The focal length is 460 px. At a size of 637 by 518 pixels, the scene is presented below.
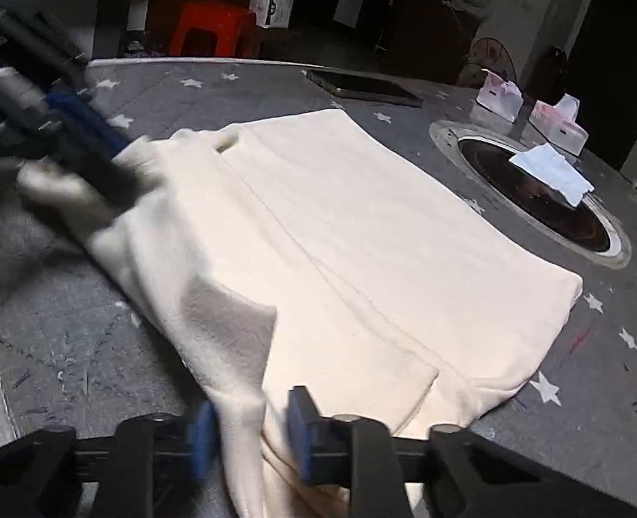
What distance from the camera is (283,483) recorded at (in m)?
0.133

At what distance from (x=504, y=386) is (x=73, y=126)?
0.753 feet

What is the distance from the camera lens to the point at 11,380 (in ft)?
0.463

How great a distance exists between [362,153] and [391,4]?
4.041 m

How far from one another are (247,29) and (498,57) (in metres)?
2.752

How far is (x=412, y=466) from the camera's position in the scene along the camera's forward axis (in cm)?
8.7

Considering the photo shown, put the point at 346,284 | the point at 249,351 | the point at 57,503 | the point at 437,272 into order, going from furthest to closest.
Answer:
the point at 437,272, the point at 346,284, the point at 249,351, the point at 57,503

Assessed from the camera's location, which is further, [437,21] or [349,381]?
[437,21]

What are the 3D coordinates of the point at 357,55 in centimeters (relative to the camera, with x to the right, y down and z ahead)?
(41.5, -192.1, 404.8)

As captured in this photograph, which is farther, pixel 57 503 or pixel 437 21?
pixel 437 21

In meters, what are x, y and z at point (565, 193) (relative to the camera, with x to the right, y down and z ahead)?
(0.340, -0.092, 0.561)

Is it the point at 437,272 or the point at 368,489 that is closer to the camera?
the point at 368,489

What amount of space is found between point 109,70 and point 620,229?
0.682 metres

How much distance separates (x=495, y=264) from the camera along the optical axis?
0.310 m

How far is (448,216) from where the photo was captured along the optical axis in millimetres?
344

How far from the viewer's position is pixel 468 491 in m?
0.063

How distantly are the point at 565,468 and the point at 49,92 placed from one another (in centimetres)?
30.8

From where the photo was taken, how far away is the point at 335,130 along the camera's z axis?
0.396 m

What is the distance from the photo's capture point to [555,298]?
0.294 meters

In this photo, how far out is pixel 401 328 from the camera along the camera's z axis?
0.228m

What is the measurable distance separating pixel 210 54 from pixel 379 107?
1596mm

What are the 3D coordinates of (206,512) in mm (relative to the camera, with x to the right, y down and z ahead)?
(-33, 79, 124)

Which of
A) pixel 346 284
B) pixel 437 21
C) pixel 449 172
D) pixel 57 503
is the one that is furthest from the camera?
pixel 437 21
